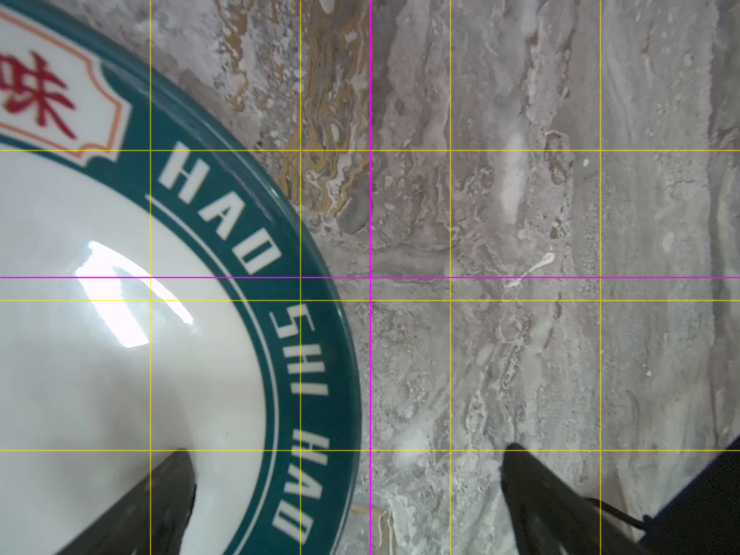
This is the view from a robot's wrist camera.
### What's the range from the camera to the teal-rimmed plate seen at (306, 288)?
9.3 cm, roughly.

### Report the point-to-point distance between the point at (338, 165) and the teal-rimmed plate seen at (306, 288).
approx 4.1 cm

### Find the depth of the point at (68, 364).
It's roughly 7.9 cm from the lens.

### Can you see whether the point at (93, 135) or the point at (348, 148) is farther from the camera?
The point at (348, 148) is further away.

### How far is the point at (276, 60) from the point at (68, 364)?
About 10.1 cm apart.

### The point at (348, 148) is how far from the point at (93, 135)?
roughly 7.0 cm

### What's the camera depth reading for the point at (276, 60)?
The camera is 9.4 cm from the point at (276, 60).

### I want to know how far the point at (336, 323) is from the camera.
It's 9.7 cm away.

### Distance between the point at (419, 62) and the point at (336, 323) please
Straight line: 8.9 cm.

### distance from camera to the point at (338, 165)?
Looks like 10.5 cm.

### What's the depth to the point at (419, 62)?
Its depth is about 11.2 cm.

